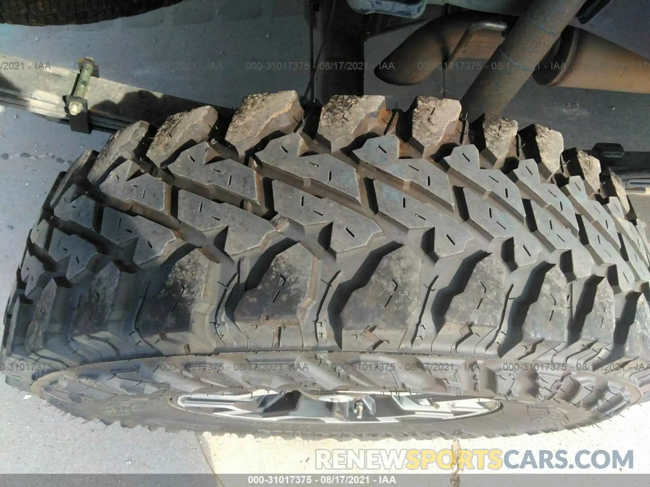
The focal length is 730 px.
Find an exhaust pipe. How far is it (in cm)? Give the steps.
Location: (438, 47)
Endpoints: (374, 73), (516, 17)
Size in the image = √((516 − 374)² + (73 − 17)²) = 153 px
True size ≈ 23.2 cm
Distance = focal length × true size ÷ size in the image = 730 × 23.2 ÷ 153 = 110.7 cm
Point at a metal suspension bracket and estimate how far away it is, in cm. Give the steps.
Location: (80, 96)
Endpoints: (75, 131), (88, 58)
Size in the image = √((88 − 75)² + (131 − 58)²) = 74 px
True size ≈ 9.9 cm
Distance = focal length × true size ÷ size in the image = 730 × 9.9 ÷ 74 = 97.7 cm
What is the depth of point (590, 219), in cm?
93.2
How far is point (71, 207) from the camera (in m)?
0.930
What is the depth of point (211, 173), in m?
0.884
